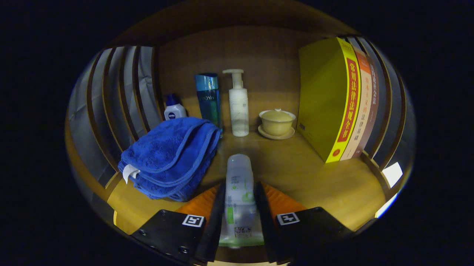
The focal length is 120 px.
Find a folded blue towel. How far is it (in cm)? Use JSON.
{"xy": [172, 157], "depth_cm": 14.4}
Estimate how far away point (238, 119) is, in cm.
28.3
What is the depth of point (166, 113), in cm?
28.0
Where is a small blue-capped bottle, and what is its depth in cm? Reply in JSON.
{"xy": [174, 108], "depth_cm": 27.7}
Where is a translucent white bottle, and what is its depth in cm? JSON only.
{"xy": [239, 185], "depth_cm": 12.9}
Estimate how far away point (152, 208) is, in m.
0.113
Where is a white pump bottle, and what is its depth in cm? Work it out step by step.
Pixel: (238, 105)
Edges: (229, 104), (248, 101)
Apparent size = √((248 − 229)² + (104 − 101)²) = 19 px
Actual size ≈ 4.3 cm
Depth = focal length × actual size / apparent size = 120 × 4.3 / 19 = 27.2 cm
